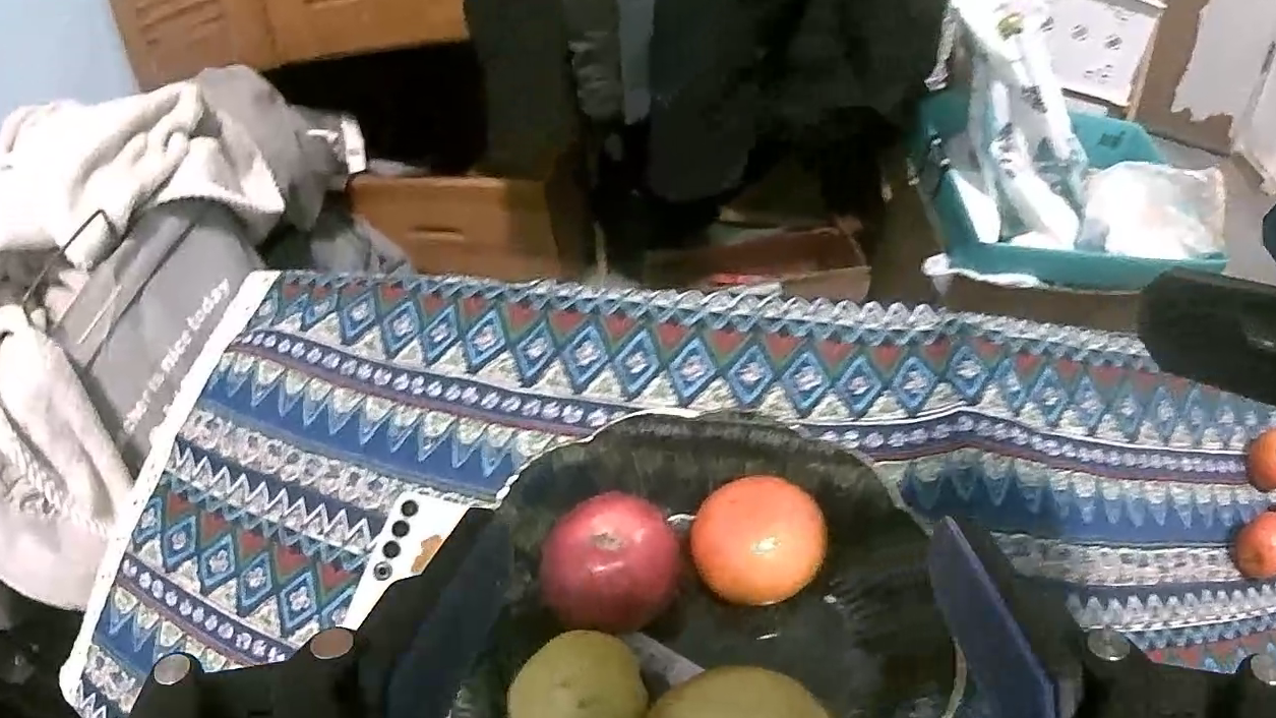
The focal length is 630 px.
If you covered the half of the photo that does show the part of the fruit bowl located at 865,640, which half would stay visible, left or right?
Left.

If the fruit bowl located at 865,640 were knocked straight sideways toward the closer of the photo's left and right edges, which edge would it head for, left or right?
Right.

